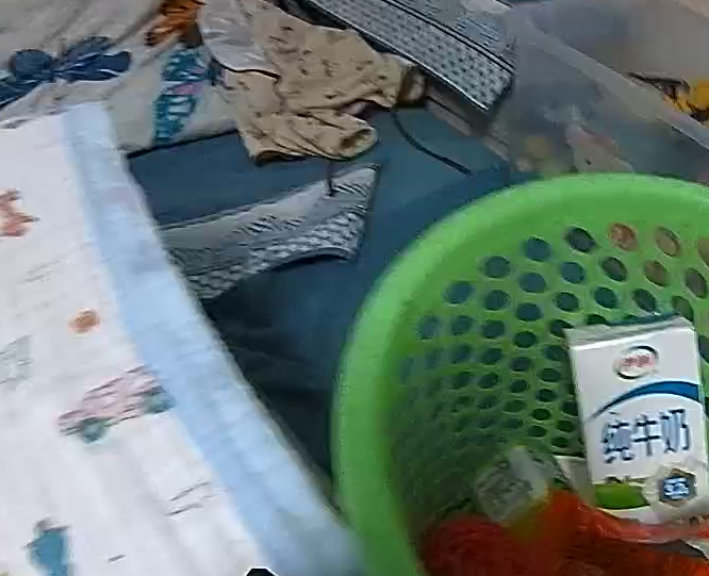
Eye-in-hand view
Prompt: Report the point-to-point distance between the spot at (394, 236) and the spot at (6, 389). Measure in centimeters.
Response: 56.5

Prompt: Please report the distance between the lens and the spot at (461, 129). Measure in centimeters.
Response: 96.6

Prompt: How far back from the lens is the spot at (401, 558)? Measure in centimeters.
Response: 17.3

Prompt: Tell me how far into the scene the spot at (47, 438) sits, measured from the camera. Measure in centimeters.
Response: 24.5

Prompt: How far into the scene is the spot at (277, 13), counting from the camera? Measure in centimeters.
Response: 100.8

Prompt: depth from camera for the spot at (394, 236)
Measure in centimeters.
Response: 78.0

